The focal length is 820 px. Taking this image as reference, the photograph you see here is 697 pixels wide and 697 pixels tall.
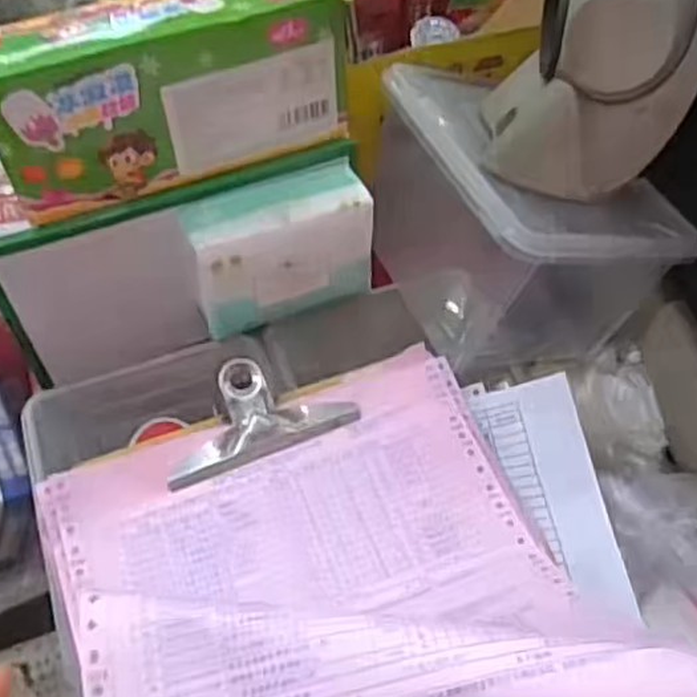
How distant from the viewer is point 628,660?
30.4 centimetres

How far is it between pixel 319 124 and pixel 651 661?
1.215 ft

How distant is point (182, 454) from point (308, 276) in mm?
142

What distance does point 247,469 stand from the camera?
49.4cm

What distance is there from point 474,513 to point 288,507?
107 mm

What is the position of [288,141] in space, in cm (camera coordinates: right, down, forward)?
(-3.8, -13.3, 52.9)

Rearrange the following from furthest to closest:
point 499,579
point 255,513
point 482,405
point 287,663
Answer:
point 482,405 > point 255,513 > point 499,579 > point 287,663

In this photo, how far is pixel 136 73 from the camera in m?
0.449

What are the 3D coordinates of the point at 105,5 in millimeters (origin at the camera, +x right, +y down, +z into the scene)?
(-137, -194, 474)

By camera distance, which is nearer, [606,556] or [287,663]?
[287,663]

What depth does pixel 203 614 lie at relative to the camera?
13.25 inches

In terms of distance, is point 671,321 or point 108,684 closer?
point 108,684

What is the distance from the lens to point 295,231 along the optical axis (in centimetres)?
51.8

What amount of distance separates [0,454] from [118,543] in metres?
0.130

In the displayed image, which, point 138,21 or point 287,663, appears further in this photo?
point 138,21

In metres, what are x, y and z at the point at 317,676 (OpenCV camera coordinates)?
(-0.011, 0.125, 0.317)

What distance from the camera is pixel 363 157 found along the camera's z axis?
57.9cm

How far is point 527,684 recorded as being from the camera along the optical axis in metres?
0.303

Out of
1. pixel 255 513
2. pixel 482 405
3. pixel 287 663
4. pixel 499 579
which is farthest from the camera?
pixel 482 405

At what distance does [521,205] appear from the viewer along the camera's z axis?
48.0 centimetres

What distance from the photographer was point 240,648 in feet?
1.067

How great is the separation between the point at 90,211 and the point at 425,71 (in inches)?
9.35

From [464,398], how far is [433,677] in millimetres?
228
